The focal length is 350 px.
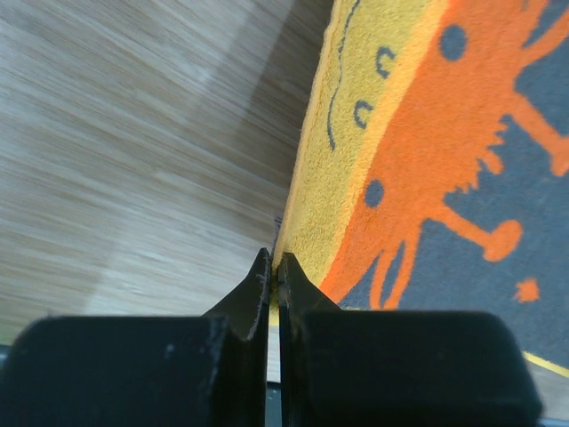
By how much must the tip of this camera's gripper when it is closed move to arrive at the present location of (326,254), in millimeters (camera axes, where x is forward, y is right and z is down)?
(66, 29, 6)

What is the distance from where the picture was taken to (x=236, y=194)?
18.8cm

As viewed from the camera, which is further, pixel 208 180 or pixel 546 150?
pixel 546 150

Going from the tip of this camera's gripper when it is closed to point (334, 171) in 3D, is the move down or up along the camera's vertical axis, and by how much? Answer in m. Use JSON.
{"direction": "up", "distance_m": 0.043}

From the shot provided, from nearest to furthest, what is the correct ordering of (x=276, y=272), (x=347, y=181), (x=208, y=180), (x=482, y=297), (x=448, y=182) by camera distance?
1. (x=276, y=272)
2. (x=208, y=180)
3. (x=347, y=181)
4. (x=448, y=182)
5. (x=482, y=297)

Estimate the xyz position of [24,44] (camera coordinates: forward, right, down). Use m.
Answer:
(0.131, -0.099, -0.064)

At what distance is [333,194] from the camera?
0.199m

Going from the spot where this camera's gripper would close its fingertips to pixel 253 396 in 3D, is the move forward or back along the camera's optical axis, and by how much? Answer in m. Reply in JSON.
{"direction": "back", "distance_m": 0.084}

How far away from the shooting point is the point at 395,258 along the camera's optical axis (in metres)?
0.245

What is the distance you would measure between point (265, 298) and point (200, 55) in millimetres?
114

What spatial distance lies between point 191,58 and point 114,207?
79 millimetres

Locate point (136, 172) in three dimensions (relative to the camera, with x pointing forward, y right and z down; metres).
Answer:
(0.165, -0.071, -0.021)

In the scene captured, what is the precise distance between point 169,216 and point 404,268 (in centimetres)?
16.8

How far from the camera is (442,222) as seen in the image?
25.0 cm

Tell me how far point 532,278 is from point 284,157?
0.280 meters

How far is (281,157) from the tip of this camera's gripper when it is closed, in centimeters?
6.3

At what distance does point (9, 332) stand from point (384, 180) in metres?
0.221

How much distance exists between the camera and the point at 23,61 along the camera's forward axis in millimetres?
133

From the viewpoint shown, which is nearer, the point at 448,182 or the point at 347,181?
the point at 347,181

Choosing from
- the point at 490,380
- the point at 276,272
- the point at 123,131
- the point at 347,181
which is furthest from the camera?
the point at 347,181

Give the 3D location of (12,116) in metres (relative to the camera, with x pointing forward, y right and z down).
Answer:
(0.139, -0.110, -0.040)

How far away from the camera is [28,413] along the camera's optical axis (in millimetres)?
28

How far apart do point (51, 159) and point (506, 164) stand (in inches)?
10.86

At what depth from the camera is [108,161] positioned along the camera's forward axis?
0.159 metres

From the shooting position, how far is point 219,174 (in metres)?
0.180

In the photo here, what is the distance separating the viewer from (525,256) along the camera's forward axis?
30.4 cm

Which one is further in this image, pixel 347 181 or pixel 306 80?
pixel 347 181
